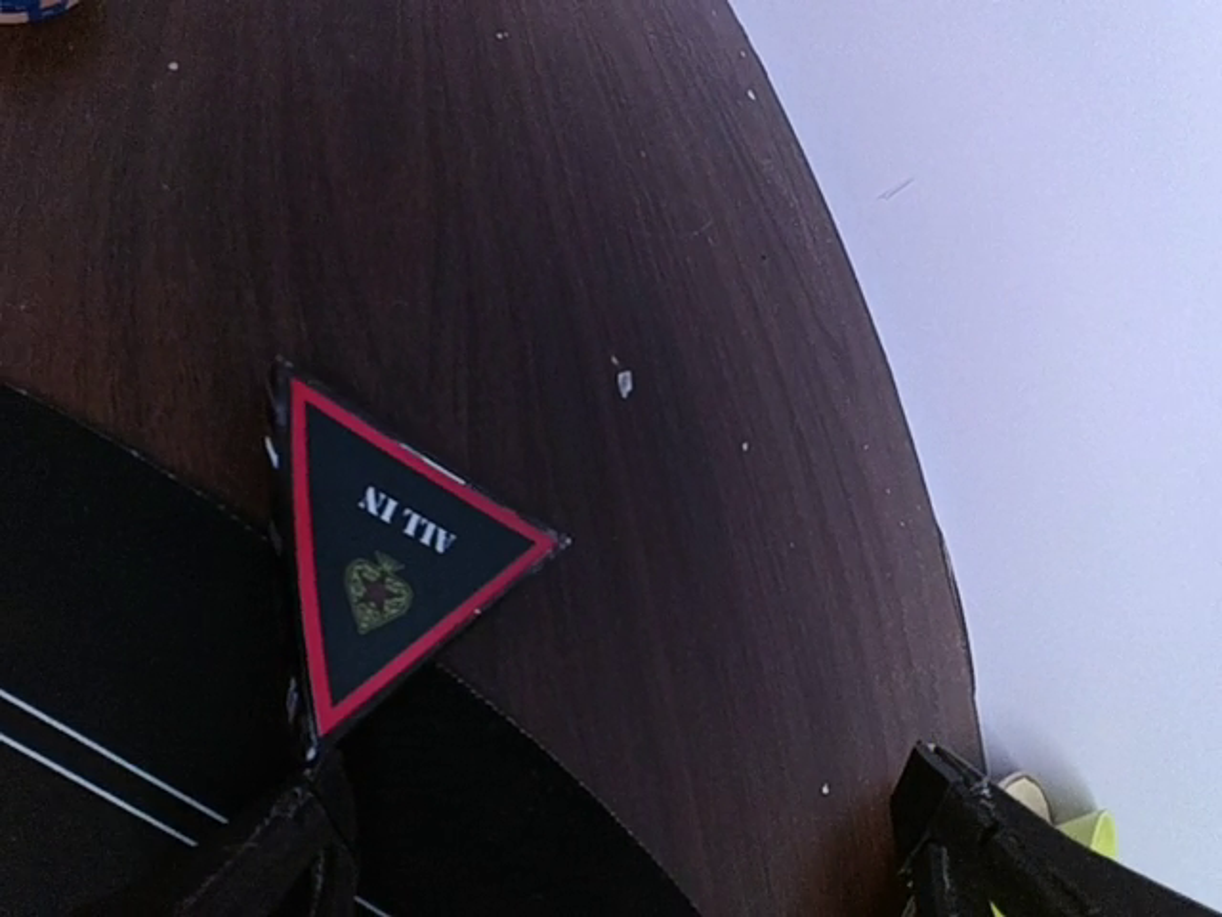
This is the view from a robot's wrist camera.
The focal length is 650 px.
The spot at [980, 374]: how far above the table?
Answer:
Around 3.9 cm.
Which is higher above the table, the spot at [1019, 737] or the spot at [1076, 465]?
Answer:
The spot at [1076, 465].
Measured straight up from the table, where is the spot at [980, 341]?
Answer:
Around 4.5 cm.
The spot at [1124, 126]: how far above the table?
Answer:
Around 15.3 cm.
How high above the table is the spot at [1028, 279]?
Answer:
Around 7.8 cm.
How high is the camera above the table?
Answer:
Around 11.8 cm.
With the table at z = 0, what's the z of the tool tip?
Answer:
Around 3.6 cm.
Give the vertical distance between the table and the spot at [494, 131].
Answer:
Around 0.0 cm.
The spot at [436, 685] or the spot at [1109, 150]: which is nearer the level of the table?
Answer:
The spot at [436, 685].
